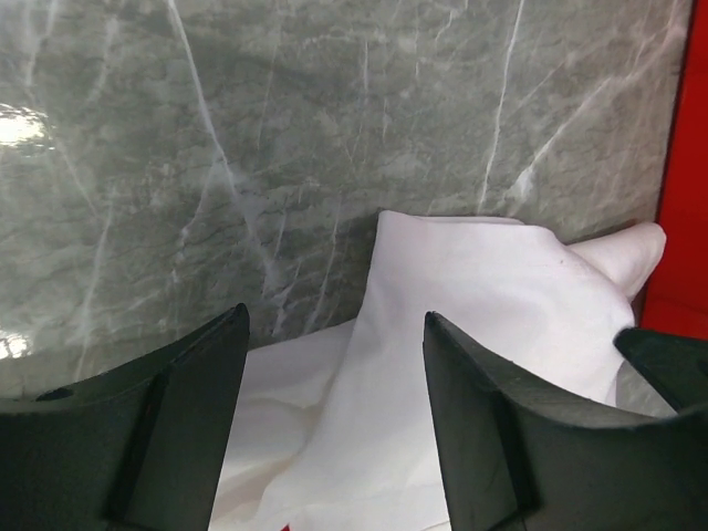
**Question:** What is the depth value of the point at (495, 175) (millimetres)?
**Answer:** about 216 mm

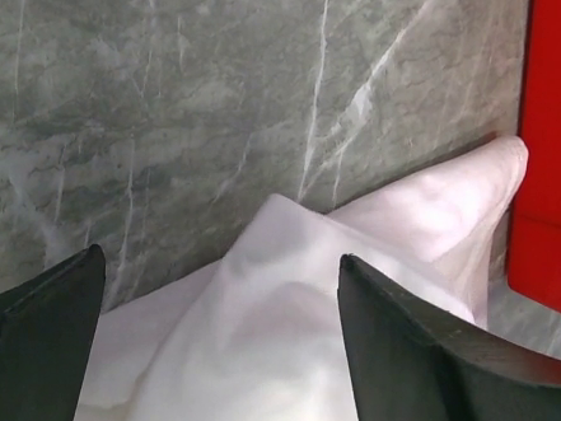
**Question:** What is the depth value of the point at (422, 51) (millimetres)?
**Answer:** about 240 mm

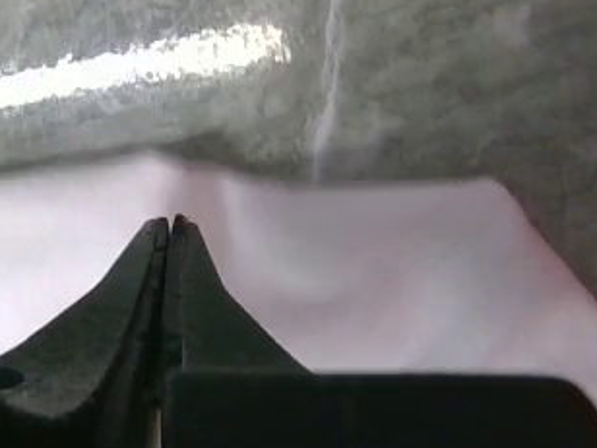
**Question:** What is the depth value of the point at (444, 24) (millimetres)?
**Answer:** about 160 mm

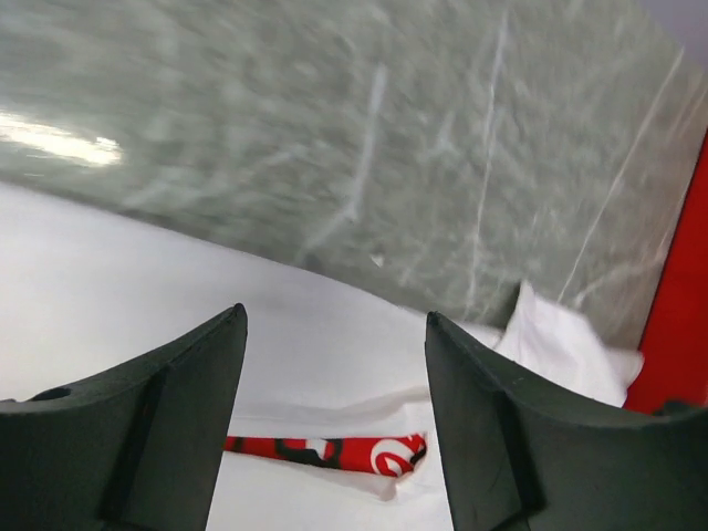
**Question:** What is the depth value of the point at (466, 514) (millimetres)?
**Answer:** about 97 mm

